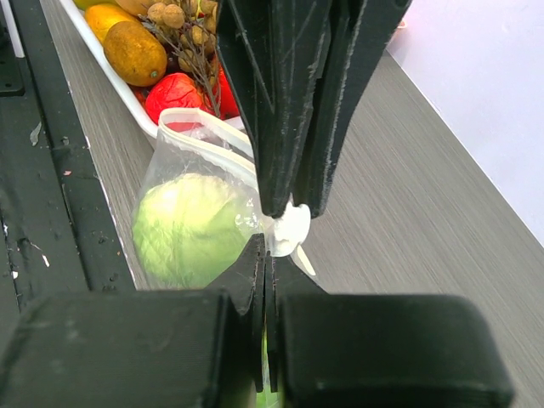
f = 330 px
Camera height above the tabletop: 383 mm.
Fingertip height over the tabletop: 252 mm.
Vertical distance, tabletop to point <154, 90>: 118 mm.
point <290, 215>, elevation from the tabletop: 283 mm.
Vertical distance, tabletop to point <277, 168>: 298 mm.
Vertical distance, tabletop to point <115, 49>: 140 mm.
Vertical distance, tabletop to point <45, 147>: 0 mm.
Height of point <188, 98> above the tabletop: 132 mm.
